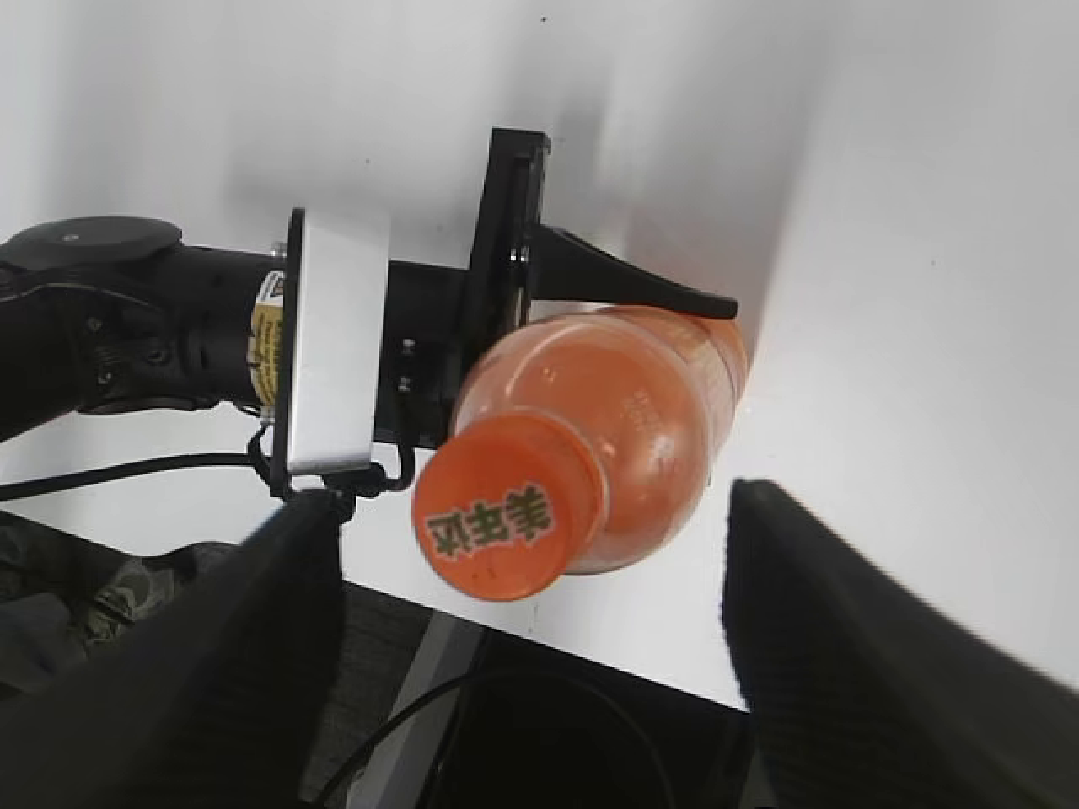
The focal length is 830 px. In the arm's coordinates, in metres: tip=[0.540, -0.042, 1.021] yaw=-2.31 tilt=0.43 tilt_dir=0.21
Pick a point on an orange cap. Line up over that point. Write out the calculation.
Orange cap: at (511, 498)
Where the gripper would land: (560, 519)
Offset right in the image ≈ -0.008 m
Offset up in the image ≈ 0.003 m
Image right, in the arm's axes = (cos(yaw), sin(yaw)) = (cos(-2.31), sin(-2.31)) = (-0.674, -0.739)
Image up, in the arm's axes = (-sin(yaw), cos(yaw)) = (0.739, -0.674)
Move = offset right × image right + offset up × image up = -0.008 × (-0.674, -0.739) + 0.003 × (0.739, -0.674) = (0.008, 0.004) m
New position = tip + move = (0.540, -0.042) + (0.008, 0.004) = (0.548, -0.038) m
Distance to move = √(0.008² + 0.004²) = 0.009 m
Lined up to begin with (within 0.02 m)? 0.009 < 0.02, so yes
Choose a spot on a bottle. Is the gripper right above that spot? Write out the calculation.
Bottle: at (594, 420)
Where the gripper would land: (560, 519)
Offset right in the image ≈ -0.002 m
Offset up in the image ≈ 0.009 m
Image right, in the arm's axes = (cos(yaw), sin(yaw)) = (cos(-2.31), sin(-2.31)) = (-0.674, -0.739)
Image up, in the arm's axes = (-sin(yaw), cos(yaw)) = (0.739, -0.674)
Move = offset right × image right + offset up × image up = -0.002 × (-0.674, -0.739) + 0.009 × (0.739, -0.674) = (0.008, -0.005) m
New position = tip + move = (0.540, -0.042) + (0.008, -0.005) = (0.548, -0.047) m
Distance to move = √(0.008² + (-0.005)²) = 0.009 m
Lined up (within 0.02 m)? 0.009 < 0.02, so yes
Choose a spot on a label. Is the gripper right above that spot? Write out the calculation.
Label: at (267, 316)
Where the gripper would land: (560, 519)
Offset right in the image ≈ -0.141 m
Offset up in the image ≈ 0.015 m
Image right, in the arm's axes = (cos(yaw), sin(yaw)) = (cos(-2.31), sin(-2.31)) = (-0.674, -0.739)
Image up, in the arm's axes = (-sin(yaw), cos(yaw)) = (0.739, -0.674)
Move = offset right × image right + offset up × image up = -0.141 × (-0.674, -0.739) + 0.015 × (0.739, -0.674) = (0.106, 0.094) m
New position = tip + move = (0.540, -0.042) + (0.106, 0.094) = (0.646, 0.052) m
Distance to move = √(0.106² + 0.094²) = 0.142 m
Lined up (within 0.02 m)? 0.142 ≥ 0.02, so no
